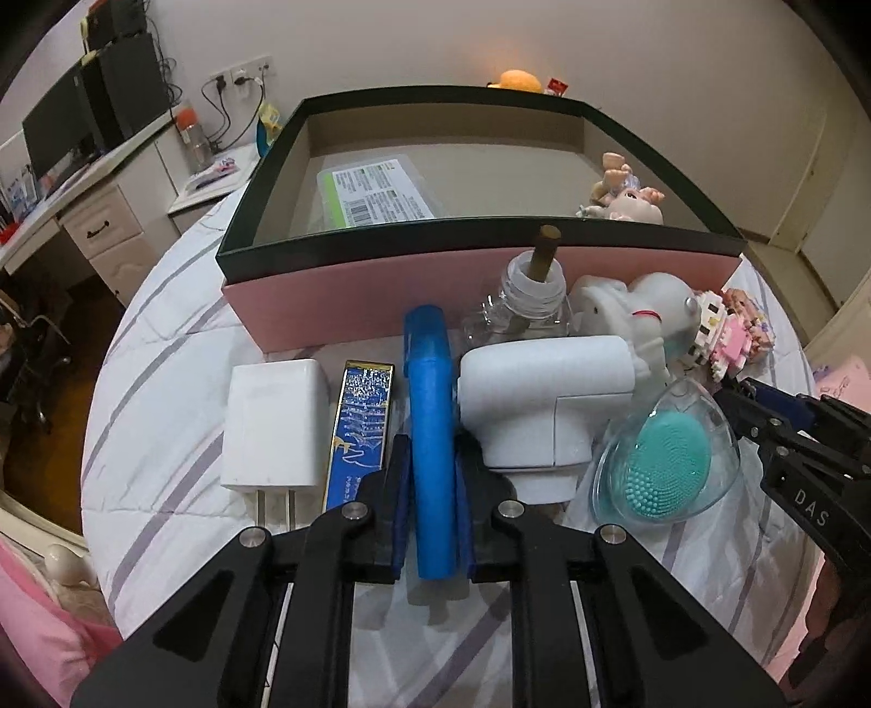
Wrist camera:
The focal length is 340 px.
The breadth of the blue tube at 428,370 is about 0.5 in.
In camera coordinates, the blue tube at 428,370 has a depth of 4.4 in.
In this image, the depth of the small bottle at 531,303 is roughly 4.2 in.
